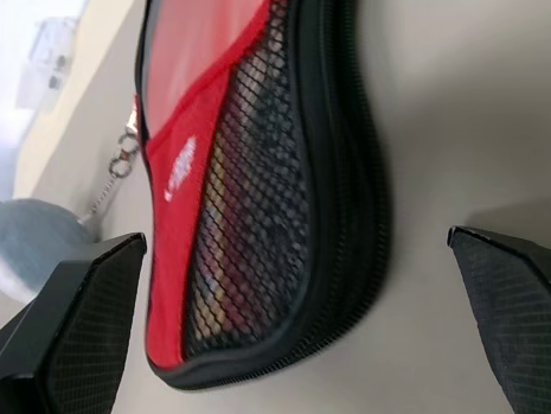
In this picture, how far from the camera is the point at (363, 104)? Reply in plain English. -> The z-distance from the camera to the point at (363, 104) is 131 mm.
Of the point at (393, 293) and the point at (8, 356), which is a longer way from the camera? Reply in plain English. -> Ranking the point at (393, 293) and the point at (8, 356) by depth, the farther comes out as the point at (393, 293).
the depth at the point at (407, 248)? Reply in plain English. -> The image puts the point at (407, 248) at a depth of 113 mm.
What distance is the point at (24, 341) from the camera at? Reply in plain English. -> The point at (24, 341) is at a depth of 61 mm.
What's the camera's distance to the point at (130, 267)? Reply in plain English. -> The distance between the lens and the point at (130, 267) is 93 mm.
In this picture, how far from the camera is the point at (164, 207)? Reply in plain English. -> From the look of it, the point at (164, 207) is 181 mm from the camera.
